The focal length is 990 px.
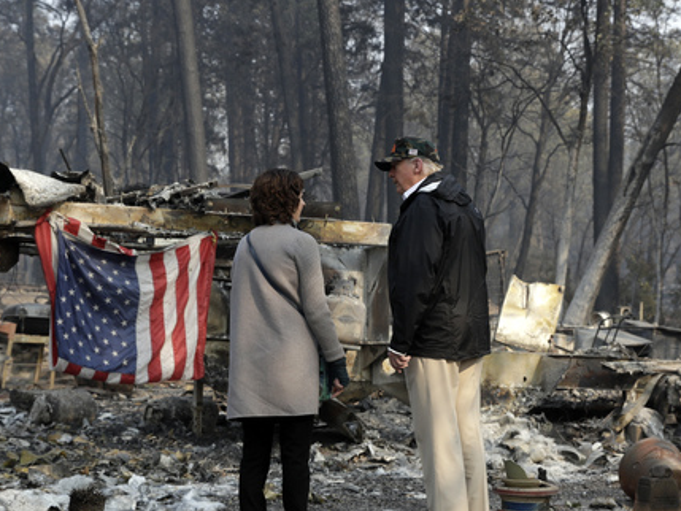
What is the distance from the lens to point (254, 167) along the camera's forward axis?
43.0m

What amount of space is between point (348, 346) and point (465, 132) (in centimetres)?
2116

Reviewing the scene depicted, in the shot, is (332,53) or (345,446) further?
(332,53)

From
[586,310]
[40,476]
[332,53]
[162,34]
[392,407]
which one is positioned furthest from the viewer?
[162,34]

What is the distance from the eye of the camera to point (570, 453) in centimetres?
1006

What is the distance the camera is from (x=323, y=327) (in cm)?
484

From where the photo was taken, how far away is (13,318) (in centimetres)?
1572

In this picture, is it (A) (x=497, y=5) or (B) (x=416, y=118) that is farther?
(B) (x=416, y=118)

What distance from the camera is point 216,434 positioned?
10.7m

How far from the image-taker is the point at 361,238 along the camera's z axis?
30.2 feet

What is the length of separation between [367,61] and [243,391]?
3564cm

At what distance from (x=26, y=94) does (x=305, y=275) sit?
55074mm

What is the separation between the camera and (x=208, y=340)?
10108mm

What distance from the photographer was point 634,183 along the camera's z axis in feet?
57.5

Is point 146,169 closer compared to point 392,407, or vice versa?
point 392,407

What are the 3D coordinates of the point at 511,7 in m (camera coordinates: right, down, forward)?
(5.16, -7.47, 29.78)

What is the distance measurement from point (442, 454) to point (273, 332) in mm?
1009

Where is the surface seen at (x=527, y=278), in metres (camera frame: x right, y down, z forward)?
(7.47, 0.92, 39.43)

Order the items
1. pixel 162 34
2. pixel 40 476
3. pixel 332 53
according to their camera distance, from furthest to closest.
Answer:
pixel 162 34 → pixel 332 53 → pixel 40 476

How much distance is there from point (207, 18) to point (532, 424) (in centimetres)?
3303

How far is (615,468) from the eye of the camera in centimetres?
960

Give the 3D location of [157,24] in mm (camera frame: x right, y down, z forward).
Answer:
(-7423, -9396, 40543)

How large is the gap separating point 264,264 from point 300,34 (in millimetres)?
36104
